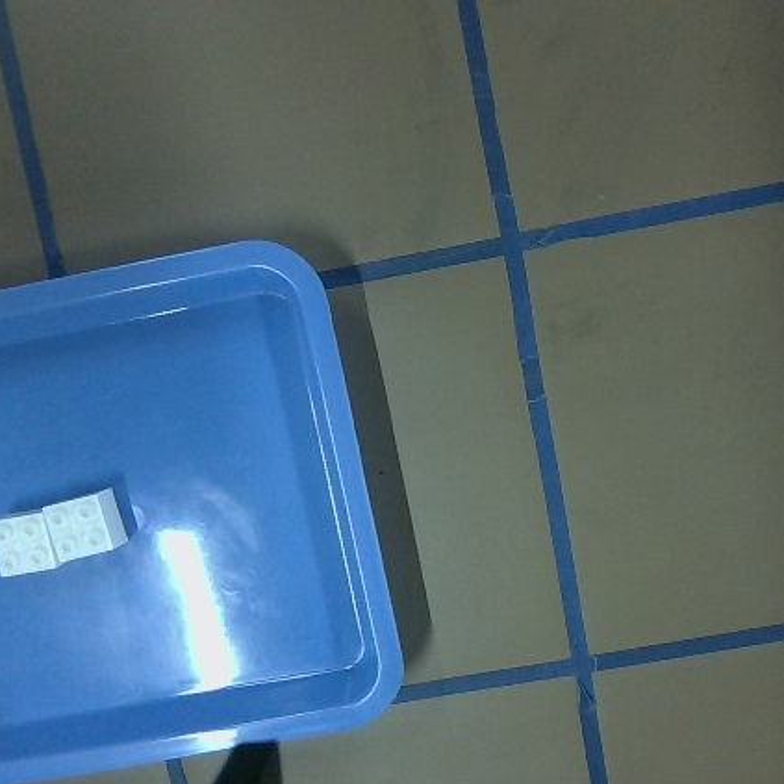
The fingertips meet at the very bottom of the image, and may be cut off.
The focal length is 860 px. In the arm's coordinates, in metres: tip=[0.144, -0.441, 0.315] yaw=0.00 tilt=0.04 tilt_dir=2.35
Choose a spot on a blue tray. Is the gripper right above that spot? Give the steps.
Blue tray: pixel (177, 380)
Going straight down, the gripper lands at: (515, 502)
Error right in the picture: about -0.185 m
Error up in the picture: about 0.072 m
Picture right, in the arm's axes = (cos(yaw), sin(yaw)) = (cos(0.00), sin(0.00)) = (1.000, 0.000)
Picture up, in the arm's axes = (-sin(yaw), cos(yaw)) = (0.000, 1.000)
Move = error right * picture right + error up * picture up = -0.185 * (1.000, 0.000) + 0.072 * (0.000, 1.000) = (-0.185, 0.072) m
Goal = tip + move = (0.144, -0.441) + (-0.185, 0.072) = (-0.041, -0.369) m
Length of the move = sqrt((-0.185)^2 + 0.072^2) = 0.199 m
Lined up (within 0.02 m)? 0.199 >= 0.02, so no
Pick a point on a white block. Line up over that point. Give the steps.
White block: pixel (86, 527)
Going straight down, the gripper lands at: (515, 502)
Error right in the picture: about -0.234 m
Error up in the picture: about -0.007 m
Picture right, in the arm's axes = (cos(yaw), sin(yaw)) = (cos(0.00), sin(0.00)) = (1.000, 0.000)
Picture up, in the arm's axes = (-sin(yaw), cos(yaw)) = (0.000, 1.000)
Move = error right * picture right + error up * picture up = -0.234 * (1.000, 0.000) + (-0.007) * (0.000, 1.000) = (-0.234, -0.007) m
Goal = tip + move = (0.144, -0.441) + (-0.234, -0.007) = (-0.090, -0.448) m
Length of the move = sqrt((-0.234)^2 + (-0.007)^2) = 0.234 m
Lined up to begin with (within 0.02 m)? 0.234 >= 0.02, so no
